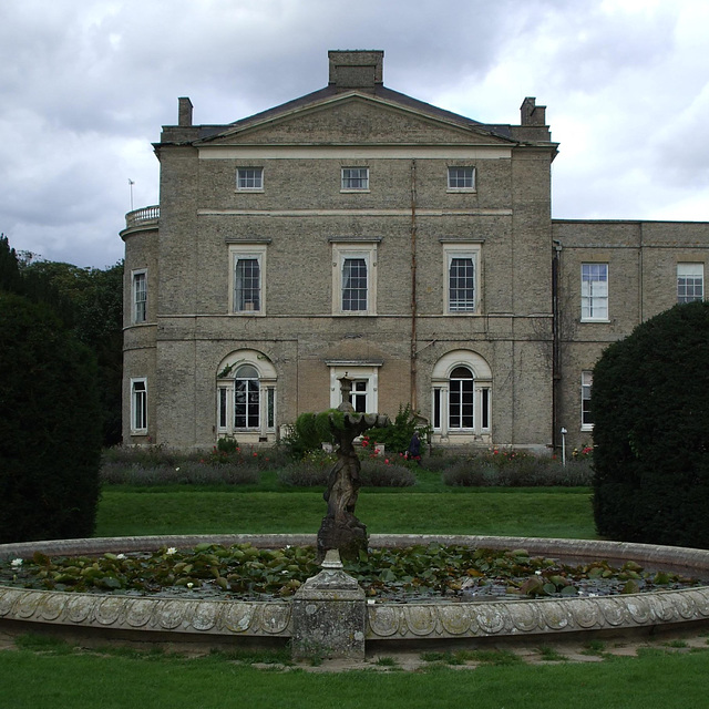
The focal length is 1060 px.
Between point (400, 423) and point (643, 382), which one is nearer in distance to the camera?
point (643, 382)

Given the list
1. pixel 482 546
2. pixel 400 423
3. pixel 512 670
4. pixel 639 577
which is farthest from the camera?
pixel 400 423

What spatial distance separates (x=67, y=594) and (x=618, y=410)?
10.3 metres

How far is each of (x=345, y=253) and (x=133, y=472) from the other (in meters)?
13.4

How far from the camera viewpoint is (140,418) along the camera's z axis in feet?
133

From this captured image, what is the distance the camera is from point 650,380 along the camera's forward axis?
52.3 feet

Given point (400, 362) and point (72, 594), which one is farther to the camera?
point (400, 362)

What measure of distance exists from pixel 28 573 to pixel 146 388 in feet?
93.5

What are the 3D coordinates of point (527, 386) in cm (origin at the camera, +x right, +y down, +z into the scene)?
(617, 112, 3778)

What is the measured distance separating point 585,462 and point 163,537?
18.5 metres

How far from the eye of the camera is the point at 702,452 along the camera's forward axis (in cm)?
1530

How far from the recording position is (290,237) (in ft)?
126

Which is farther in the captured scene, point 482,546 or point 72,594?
point 482,546

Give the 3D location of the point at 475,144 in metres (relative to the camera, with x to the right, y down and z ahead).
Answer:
(4.36, -7.54, 38.16)

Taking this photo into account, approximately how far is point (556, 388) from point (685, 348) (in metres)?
23.3

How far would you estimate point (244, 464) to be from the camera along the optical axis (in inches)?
1204

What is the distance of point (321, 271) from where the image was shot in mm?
38250

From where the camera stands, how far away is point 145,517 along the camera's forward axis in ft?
68.0

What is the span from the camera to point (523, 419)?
1484 inches

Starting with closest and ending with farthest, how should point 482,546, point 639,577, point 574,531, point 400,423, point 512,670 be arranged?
point 512,670 → point 639,577 → point 482,546 → point 574,531 → point 400,423

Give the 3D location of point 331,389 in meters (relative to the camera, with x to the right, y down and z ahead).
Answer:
(-0.81, 1.24, 37.84)

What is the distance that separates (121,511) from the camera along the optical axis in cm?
2147

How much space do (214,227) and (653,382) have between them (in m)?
25.0
